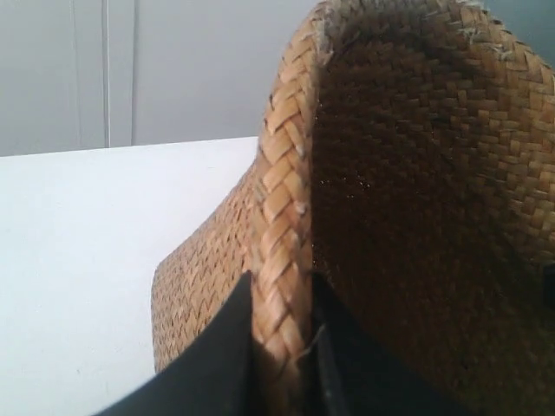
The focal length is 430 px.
Estimate how far from the lens the surface at (190, 360) is. 7.5 centimeters
Compute the depth of the surface at (140, 22) in camera coordinates. 89.2 centimeters
Which is further off, the surface at (107, 168) or the surface at (29, 111)? the surface at (29, 111)
Where along the depth axis is the surface at (25, 250), counting from the camera? 47.8 centimeters
